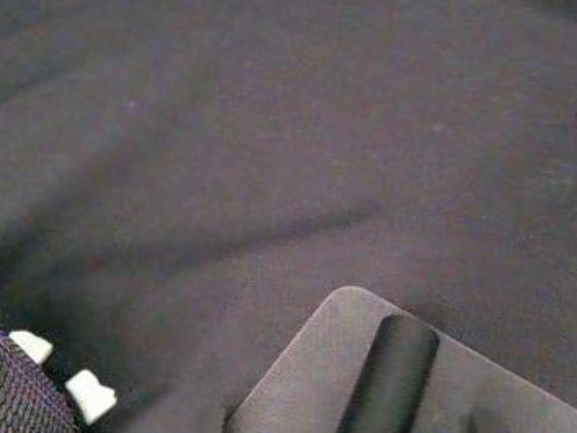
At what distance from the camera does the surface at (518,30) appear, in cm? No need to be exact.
around 29 cm
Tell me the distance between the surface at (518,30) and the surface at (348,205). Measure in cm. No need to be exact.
around 13 cm
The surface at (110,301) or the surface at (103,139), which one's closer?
the surface at (110,301)
